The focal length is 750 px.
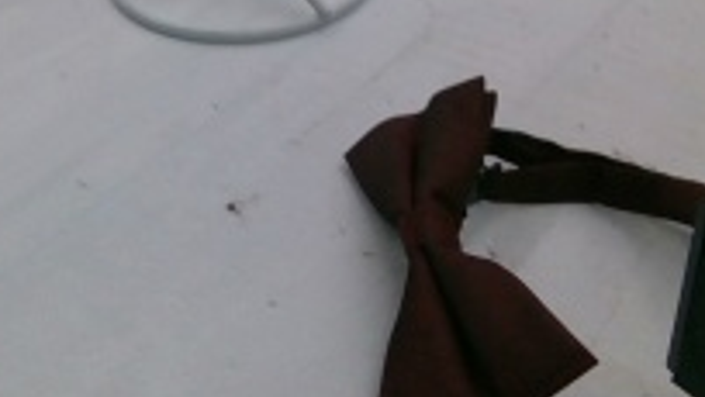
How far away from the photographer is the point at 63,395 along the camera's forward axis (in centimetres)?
20.8

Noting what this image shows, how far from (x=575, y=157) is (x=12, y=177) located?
205 mm

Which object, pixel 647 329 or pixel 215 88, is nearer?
pixel 647 329

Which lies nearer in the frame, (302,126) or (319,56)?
(302,126)

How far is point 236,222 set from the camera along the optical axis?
0.260 metres

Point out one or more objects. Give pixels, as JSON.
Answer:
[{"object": "bow tie", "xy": [454, 288]}]

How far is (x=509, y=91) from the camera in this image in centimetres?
32.3

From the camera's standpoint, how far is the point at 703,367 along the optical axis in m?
0.098

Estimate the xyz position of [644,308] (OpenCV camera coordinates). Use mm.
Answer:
(88, 34, 248)

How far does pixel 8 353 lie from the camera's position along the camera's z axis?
0.215 m

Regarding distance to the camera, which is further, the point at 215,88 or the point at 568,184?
the point at 215,88

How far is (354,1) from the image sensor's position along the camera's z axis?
360 mm

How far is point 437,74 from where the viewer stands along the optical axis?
0.329 meters

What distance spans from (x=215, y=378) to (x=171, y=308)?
0.096ft

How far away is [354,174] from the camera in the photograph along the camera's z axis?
10.97 inches

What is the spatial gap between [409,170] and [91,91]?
0.144 meters

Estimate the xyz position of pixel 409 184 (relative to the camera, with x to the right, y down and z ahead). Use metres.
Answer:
(0.017, -0.005, 0.248)

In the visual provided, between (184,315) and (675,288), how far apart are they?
6.10 inches
